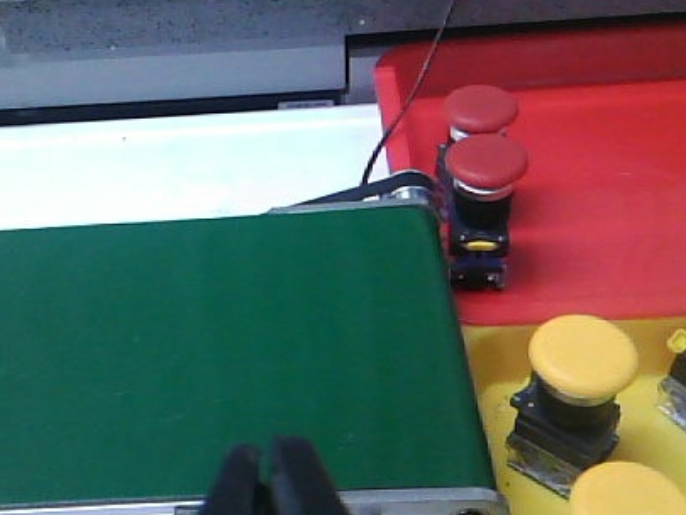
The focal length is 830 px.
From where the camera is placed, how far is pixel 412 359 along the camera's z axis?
1.072 feet

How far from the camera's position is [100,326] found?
1.121ft

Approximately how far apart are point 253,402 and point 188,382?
0.03 meters

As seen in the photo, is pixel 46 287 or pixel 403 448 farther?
pixel 46 287

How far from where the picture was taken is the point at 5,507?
28.2 centimetres

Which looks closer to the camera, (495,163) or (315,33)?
(495,163)

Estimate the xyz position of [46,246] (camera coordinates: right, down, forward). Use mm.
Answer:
(-137, -5, 376)

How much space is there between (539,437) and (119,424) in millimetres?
167

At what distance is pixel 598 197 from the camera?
1.633 ft

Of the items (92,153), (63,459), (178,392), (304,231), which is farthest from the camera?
(92,153)

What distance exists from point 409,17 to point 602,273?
7.82 inches

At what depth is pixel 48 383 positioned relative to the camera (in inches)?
12.59

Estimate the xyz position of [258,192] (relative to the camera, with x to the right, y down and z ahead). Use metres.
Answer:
(-0.053, -0.041, 0.517)

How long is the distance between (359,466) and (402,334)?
6.4 cm

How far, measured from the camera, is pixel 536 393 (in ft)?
1.12

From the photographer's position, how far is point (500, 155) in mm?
404

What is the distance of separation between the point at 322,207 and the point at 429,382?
110 mm

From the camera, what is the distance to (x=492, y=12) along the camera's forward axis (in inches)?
20.92

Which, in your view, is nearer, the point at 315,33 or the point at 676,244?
the point at 676,244

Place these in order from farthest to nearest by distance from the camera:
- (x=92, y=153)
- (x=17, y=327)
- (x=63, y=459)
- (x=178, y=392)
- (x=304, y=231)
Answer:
1. (x=92, y=153)
2. (x=304, y=231)
3. (x=17, y=327)
4. (x=178, y=392)
5. (x=63, y=459)

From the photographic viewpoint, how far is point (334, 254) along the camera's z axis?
14.58 inches

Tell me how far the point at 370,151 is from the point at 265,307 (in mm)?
219

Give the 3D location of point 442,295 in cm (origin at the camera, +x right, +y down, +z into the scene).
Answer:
(4.1, 1.6, 35.3)
